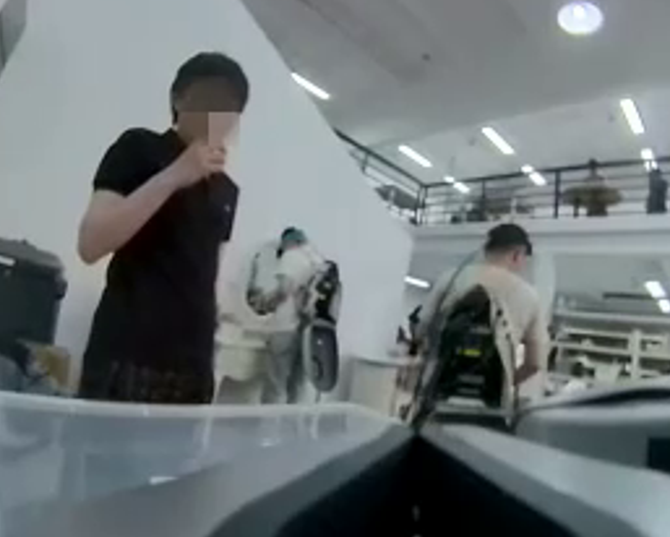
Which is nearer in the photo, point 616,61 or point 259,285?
point 259,285

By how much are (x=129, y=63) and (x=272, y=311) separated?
82.42 inches

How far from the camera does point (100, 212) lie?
2.710 feet

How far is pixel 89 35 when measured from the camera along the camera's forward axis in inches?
87.86

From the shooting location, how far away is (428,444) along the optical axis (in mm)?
95

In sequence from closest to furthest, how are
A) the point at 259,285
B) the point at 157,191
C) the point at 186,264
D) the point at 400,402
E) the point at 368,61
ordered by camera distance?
the point at 157,191 → the point at 186,264 → the point at 259,285 → the point at 400,402 → the point at 368,61

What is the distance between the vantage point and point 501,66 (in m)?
5.575

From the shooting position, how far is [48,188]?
219.3 cm

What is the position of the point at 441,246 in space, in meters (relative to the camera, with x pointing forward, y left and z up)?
(6.462, -1.797, 0.369)

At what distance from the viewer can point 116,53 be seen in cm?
236.5

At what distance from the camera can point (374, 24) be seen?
5656mm

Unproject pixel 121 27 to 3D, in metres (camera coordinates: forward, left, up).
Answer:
(2.353, 1.546, 1.620)

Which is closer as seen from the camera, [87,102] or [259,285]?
[87,102]

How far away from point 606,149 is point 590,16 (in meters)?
3.141

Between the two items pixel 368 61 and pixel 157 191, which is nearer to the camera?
pixel 157 191

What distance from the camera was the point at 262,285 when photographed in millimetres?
3155

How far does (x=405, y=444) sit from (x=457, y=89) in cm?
727.7

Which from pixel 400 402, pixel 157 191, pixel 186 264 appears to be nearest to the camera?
pixel 157 191

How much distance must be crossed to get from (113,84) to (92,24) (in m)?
0.450

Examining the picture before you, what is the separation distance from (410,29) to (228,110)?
19.159 feet

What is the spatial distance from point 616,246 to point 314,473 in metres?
5.519

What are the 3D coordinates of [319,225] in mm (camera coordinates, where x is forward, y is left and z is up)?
(3637, 149, 397)

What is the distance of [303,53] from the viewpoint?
6664mm
